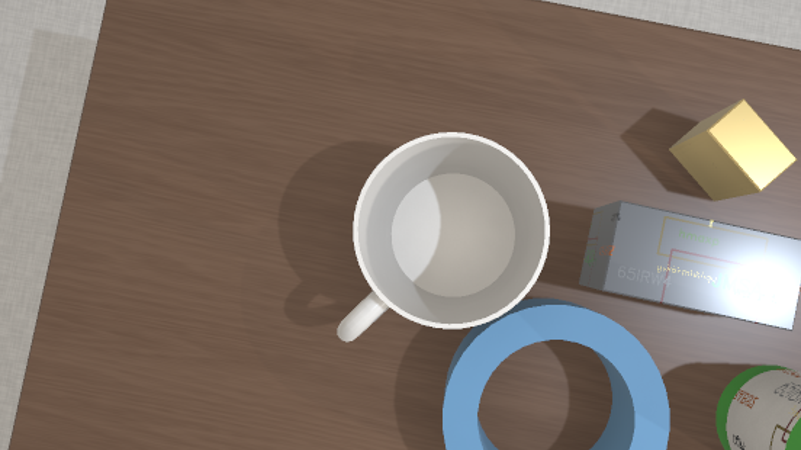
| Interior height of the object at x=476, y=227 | 0.084 m |
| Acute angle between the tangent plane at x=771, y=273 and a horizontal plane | 0° |
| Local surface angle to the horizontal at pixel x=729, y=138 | 1° |
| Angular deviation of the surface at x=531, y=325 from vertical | 90° |
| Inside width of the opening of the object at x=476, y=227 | 0.080 m |
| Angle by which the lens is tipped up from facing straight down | 5° |
